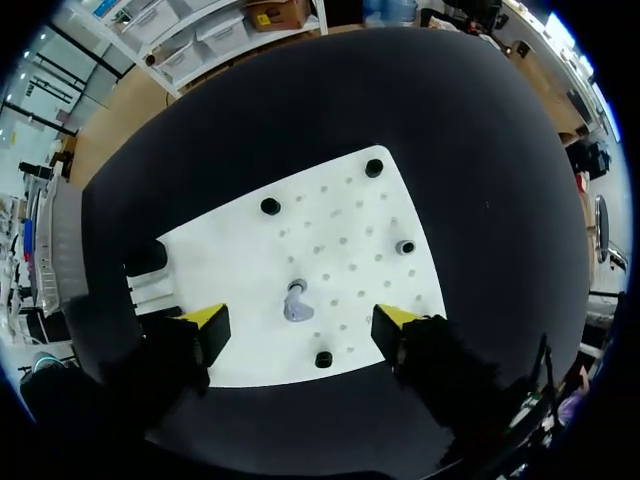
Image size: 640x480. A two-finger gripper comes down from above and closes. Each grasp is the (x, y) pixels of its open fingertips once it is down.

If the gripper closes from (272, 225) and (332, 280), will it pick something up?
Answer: No

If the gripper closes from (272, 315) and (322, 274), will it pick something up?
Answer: Yes

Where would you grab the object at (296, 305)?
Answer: [[278, 313], [322, 283]]

